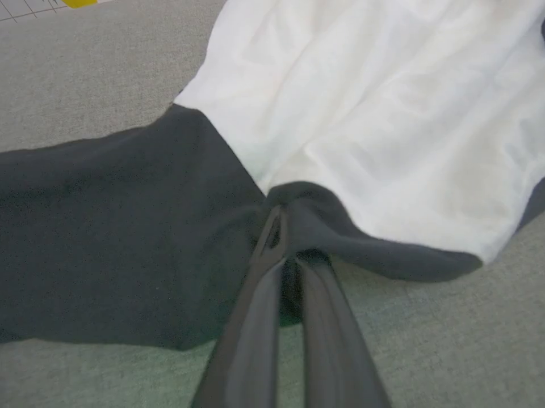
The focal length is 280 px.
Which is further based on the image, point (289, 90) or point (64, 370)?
point (289, 90)

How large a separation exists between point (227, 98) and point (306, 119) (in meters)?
0.050

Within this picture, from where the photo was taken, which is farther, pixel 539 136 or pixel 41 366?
pixel 539 136

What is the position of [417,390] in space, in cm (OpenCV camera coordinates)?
(5.5, 7.1, 10.3)

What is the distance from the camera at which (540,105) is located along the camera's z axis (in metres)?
0.138

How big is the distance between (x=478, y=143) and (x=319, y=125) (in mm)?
82

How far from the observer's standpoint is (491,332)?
0.109 m

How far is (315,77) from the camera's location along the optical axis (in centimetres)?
15.7

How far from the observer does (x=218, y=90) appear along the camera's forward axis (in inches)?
6.62

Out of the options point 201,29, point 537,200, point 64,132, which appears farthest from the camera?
point 201,29

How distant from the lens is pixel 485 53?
0.512ft

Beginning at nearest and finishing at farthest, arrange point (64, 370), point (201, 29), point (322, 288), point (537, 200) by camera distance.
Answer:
point (322, 288), point (64, 370), point (537, 200), point (201, 29)

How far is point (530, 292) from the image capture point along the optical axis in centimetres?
11.5

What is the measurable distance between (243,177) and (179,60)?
11.1 centimetres

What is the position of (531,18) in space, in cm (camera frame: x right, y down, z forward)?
(17.7, -12.7, 17.1)

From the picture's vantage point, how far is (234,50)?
18.4 centimetres

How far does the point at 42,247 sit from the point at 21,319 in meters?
0.033

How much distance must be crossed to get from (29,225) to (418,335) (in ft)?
0.610

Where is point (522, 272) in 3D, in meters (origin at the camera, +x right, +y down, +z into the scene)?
(0.111, 0.031, 0.118)

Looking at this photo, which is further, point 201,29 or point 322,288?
point 201,29

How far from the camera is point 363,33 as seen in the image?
0.167m

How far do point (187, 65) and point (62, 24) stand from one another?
15.3 centimetres

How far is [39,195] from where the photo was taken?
0.462 feet
